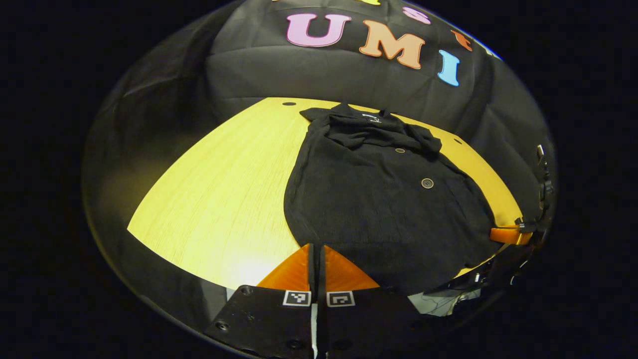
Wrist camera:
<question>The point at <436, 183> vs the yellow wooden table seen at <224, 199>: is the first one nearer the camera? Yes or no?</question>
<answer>no</answer>
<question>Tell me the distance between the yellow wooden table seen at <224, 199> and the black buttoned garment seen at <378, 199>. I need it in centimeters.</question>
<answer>19.2 centimeters</answer>
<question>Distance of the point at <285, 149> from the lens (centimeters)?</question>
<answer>26.4 centimeters</answer>
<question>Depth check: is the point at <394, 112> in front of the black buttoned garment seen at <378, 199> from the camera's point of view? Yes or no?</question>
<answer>no</answer>
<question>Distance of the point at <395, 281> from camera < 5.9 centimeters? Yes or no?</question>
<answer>no</answer>
